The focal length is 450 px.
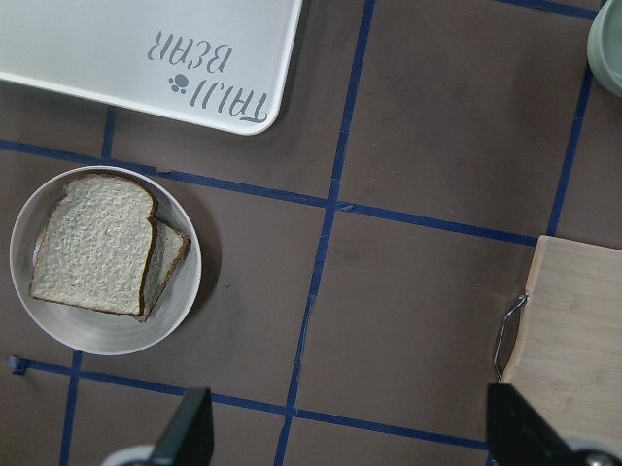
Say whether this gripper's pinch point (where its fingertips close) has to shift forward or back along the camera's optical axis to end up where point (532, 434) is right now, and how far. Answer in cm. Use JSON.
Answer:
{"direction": "back", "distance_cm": 4.5}

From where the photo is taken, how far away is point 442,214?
0.486m

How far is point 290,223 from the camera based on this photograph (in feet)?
1.604

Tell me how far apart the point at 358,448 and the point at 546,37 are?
49.0 centimetres

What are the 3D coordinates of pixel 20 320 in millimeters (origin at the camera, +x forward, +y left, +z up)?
(507, 329, -99)

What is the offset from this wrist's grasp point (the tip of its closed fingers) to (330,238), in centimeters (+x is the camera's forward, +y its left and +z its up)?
(33.0, -0.8, 5.2)

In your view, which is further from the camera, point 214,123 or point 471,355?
point 471,355

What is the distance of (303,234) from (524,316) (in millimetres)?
255

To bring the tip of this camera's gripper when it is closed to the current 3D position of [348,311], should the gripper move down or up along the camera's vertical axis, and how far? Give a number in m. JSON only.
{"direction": "down", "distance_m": 0.029}

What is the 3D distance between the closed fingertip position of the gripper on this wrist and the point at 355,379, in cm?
36.6

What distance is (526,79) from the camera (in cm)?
46.9

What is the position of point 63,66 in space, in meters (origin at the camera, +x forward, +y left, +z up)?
(0.470, 0.260, 0.174)

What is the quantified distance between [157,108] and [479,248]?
0.373 m

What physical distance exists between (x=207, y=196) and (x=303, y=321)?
0.173 meters

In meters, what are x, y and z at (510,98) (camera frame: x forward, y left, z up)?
(0.471, -0.206, 0.141)

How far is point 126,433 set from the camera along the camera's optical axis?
519 millimetres

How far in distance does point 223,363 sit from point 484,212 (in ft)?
1.090

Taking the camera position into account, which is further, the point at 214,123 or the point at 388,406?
the point at 388,406

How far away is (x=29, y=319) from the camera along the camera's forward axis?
50.7cm

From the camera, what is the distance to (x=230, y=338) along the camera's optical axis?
505mm

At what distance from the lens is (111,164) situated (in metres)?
0.486

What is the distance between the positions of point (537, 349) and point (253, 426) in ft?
1.073

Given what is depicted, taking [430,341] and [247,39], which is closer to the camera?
[247,39]

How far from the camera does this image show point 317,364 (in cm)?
50.7

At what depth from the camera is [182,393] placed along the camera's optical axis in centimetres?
51.3
